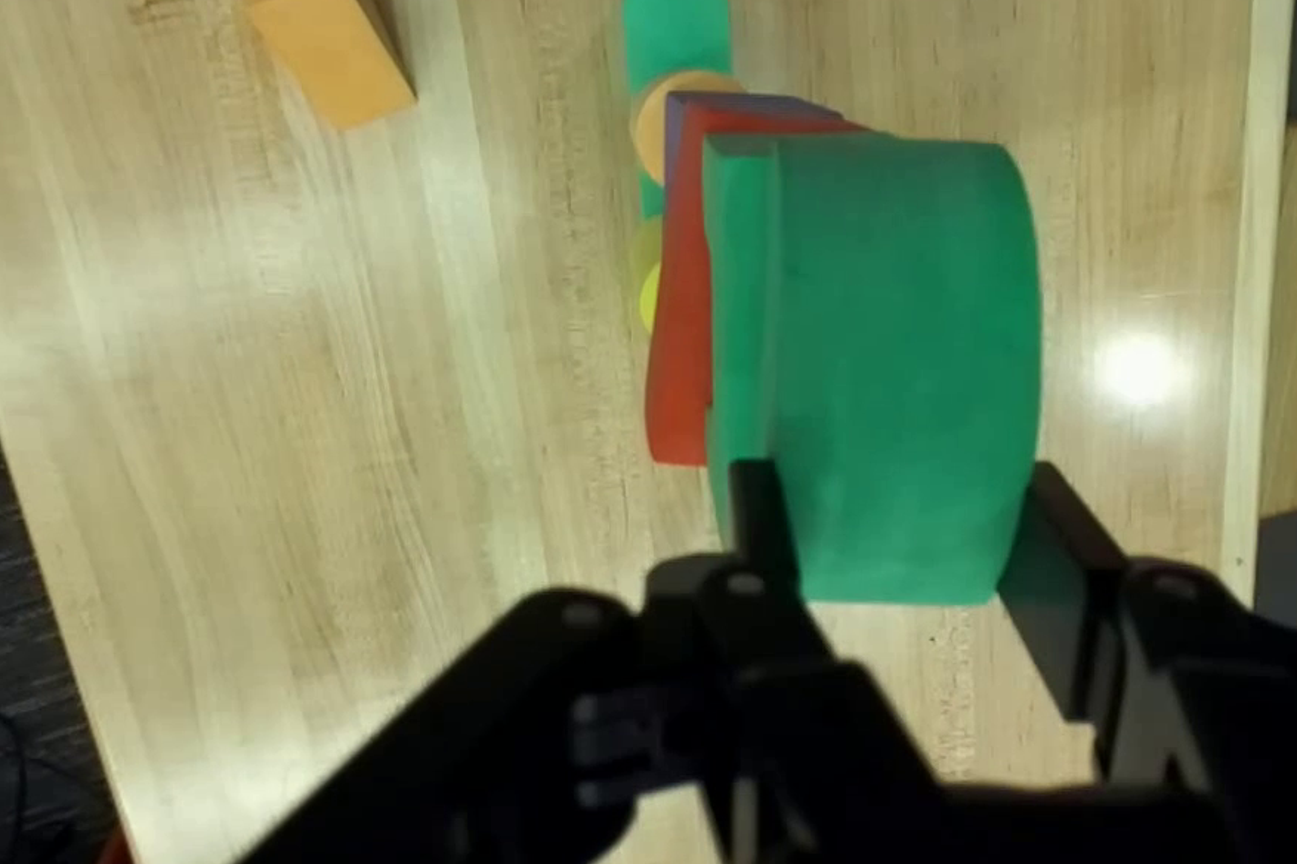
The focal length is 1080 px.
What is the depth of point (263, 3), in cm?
40.7
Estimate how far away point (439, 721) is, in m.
0.100
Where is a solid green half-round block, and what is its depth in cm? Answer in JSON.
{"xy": [864, 225], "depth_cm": 16.3}
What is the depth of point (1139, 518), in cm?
57.7
